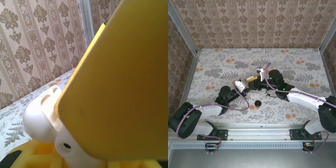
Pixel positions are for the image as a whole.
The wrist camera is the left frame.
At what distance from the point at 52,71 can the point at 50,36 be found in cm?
17.2

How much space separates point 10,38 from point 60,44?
0.812 feet

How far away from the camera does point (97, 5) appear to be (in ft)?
2.383

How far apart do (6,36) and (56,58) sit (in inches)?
9.70

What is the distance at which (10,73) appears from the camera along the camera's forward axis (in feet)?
1.723

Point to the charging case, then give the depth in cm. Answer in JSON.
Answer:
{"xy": [38, 119], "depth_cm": 4.9}

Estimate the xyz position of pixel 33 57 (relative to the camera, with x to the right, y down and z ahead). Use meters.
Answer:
(-0.221, -0.114, 0.591)

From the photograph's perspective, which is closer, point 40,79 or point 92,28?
point 40,79

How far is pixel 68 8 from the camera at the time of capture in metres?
0.694

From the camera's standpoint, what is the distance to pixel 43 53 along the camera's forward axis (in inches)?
24.54

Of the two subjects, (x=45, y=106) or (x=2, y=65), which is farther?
(x=2, y=65)

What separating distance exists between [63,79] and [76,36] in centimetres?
28.4

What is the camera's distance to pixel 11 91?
0.539 meters

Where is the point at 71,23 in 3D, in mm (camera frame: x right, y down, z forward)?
(-65, -327, 731)

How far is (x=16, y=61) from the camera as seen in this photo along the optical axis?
0.536 m

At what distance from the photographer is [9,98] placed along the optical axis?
0.537 m

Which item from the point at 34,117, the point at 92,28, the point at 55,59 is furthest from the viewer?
the point at 92,28

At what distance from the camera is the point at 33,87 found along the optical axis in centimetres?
61.3
